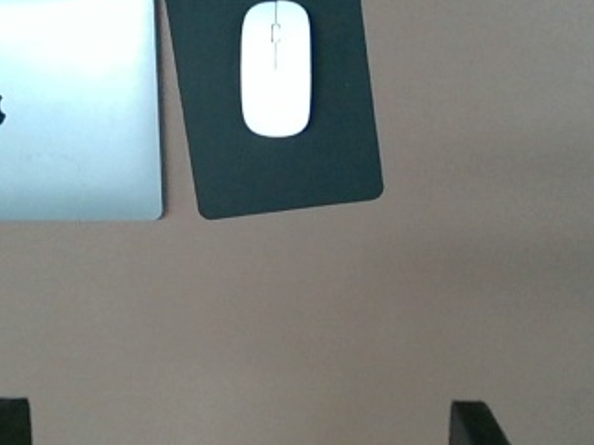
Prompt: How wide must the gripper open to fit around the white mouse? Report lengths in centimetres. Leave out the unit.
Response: 5.8

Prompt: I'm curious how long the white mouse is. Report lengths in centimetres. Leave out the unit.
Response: 11.3

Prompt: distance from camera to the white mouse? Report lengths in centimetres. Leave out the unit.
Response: 58.6

